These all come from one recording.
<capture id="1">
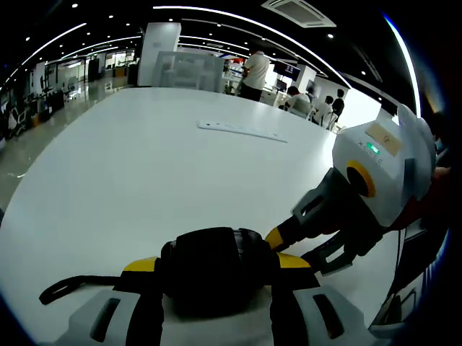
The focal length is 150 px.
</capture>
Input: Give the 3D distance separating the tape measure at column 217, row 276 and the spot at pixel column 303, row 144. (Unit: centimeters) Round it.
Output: I'd say 52 cm.
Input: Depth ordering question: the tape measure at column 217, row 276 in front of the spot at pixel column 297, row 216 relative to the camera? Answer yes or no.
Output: Yes.
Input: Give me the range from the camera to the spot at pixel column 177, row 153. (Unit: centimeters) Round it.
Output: It's roughly 26 cm from the lens.
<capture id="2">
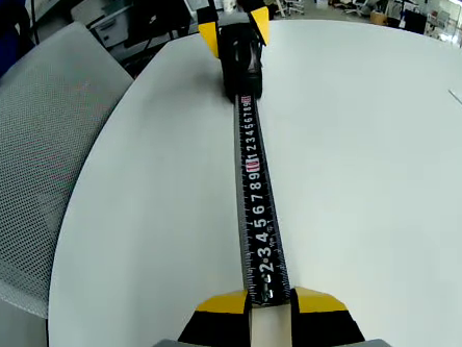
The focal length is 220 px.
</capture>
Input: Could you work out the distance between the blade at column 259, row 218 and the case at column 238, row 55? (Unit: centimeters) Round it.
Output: Looks like 18 cm.
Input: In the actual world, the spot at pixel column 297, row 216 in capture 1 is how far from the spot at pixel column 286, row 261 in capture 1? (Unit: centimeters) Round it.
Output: Around 7 cm.
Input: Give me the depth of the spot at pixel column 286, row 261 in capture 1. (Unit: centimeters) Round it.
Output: The spot at pixel column 286, row 261 in capture 1 sits about 8 cm away.
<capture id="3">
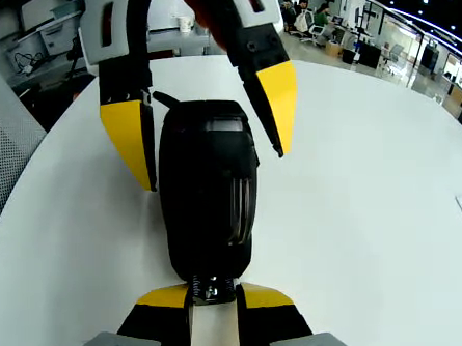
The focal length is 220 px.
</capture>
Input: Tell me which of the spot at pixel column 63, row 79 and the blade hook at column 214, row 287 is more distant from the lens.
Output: The spot at pixel column 63, row 79, I'd say.
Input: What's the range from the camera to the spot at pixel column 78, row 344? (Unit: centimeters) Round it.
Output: About 8 cm.
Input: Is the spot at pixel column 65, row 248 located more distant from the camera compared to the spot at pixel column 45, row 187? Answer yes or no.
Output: No.
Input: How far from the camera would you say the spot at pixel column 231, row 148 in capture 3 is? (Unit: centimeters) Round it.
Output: That's 9 cm.
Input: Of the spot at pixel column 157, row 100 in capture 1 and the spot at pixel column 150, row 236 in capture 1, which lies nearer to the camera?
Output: Pretty sure it's the spot at pixel column 150, row 236 in capture 1.
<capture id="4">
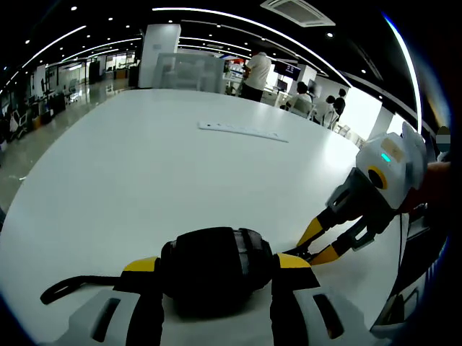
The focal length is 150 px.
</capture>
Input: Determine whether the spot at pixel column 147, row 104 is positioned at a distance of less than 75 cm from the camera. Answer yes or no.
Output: Yes.
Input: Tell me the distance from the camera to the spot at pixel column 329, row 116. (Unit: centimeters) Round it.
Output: Approximately 246 cm.
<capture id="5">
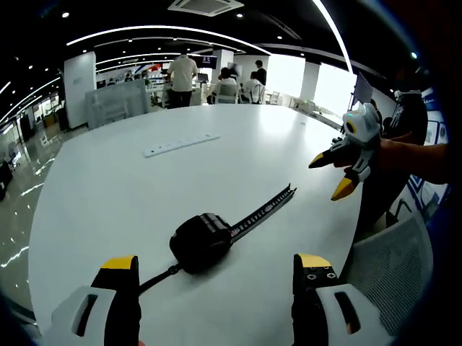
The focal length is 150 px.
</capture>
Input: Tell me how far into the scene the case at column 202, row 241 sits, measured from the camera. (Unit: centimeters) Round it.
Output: The camera is 17 cm from the case at column 202, row 241.
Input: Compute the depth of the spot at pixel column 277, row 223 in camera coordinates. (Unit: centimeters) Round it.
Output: Estimated at 28 cm.
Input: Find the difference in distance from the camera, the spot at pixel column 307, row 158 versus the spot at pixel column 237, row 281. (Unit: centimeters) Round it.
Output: The gap is 33 cm.
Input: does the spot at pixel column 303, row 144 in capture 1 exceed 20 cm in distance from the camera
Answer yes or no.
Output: Yes.
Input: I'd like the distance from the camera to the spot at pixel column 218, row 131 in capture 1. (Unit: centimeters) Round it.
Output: That's 37 cm.
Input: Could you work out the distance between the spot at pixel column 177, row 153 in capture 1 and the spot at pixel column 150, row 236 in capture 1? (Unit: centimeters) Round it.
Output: It comes to 16 cm.
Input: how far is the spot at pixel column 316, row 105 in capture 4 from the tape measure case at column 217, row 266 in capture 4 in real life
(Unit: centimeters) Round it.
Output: About 357 cm.
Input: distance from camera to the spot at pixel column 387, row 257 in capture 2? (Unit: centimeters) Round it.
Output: The camera is 11 cm from the spot at pixel column 387, row 257 in capture 2.
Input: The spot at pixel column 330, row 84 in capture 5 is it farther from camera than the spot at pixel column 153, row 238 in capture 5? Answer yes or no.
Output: Yes.
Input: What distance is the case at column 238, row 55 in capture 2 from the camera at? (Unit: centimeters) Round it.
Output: The camera is 22 cm from the case at column 238, row 55 in capture 2.
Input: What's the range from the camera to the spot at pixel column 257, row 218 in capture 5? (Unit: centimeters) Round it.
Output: It's 28 cm away.
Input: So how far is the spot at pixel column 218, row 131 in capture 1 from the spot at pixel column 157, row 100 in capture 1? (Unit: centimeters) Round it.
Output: About 30 cm, straight-line.
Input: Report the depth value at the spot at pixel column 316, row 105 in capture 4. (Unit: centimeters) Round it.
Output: Roughly 252 cm from the viewpoint.
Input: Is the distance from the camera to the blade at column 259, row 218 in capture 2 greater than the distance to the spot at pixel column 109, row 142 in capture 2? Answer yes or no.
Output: No.
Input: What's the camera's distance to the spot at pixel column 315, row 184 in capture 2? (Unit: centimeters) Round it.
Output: Roughly 16 cm.
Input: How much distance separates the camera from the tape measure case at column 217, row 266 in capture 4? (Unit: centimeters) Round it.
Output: Roughly 7 cm.
